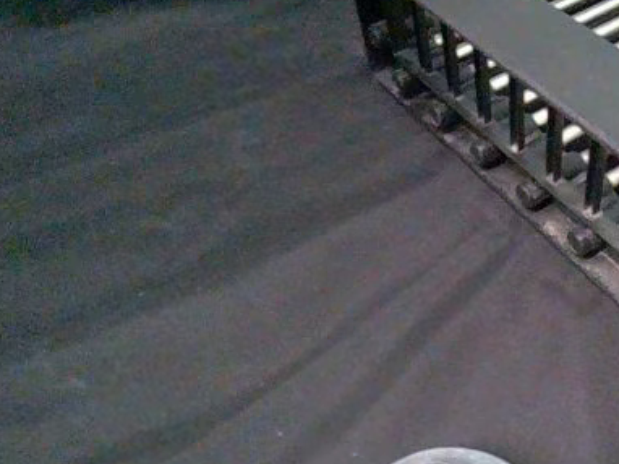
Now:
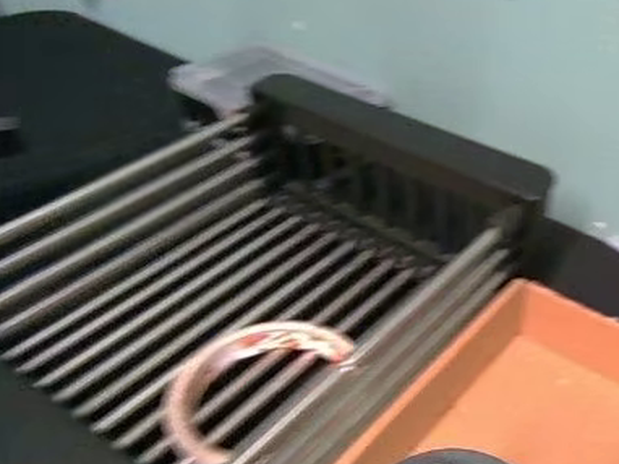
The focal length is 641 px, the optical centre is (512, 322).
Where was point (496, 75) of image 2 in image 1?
out of view
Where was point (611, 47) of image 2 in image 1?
out of view
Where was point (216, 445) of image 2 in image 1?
out of view
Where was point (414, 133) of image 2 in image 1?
out of view
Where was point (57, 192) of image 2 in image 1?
out of view
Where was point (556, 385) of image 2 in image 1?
out of view
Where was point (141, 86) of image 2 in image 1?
out of view
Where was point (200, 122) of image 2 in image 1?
out of view
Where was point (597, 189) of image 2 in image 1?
out of view
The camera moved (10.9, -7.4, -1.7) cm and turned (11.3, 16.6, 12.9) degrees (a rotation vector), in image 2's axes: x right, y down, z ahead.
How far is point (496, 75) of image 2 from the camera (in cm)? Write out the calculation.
Match in image 1: out of view, so can't triangulate
Estimated depth ≈ 41.9 cm
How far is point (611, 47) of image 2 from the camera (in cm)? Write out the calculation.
Match in image 1: out of view, so can't triangulate
Estimated depth ≈ 36.0 cm
